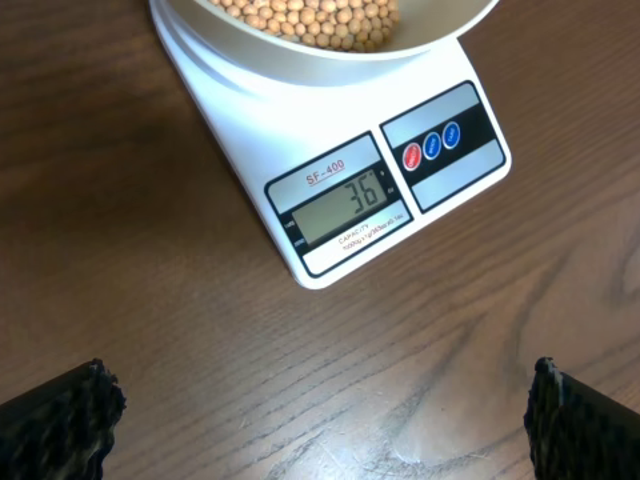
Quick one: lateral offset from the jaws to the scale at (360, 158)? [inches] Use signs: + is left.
-0.7
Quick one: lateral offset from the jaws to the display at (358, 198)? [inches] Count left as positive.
-0.7
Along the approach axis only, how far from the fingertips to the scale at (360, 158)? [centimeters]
15.7
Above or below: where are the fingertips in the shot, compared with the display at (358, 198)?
below
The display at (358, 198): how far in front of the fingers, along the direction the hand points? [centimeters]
14.7
